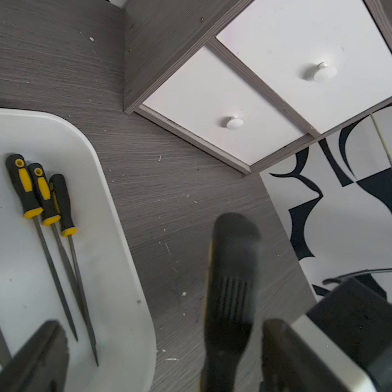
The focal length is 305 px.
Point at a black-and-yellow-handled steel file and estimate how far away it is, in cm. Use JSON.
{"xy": [229, 304], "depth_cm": 9.0}
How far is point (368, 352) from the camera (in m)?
0.10
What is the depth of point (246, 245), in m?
0.09
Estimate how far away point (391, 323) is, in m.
0.11
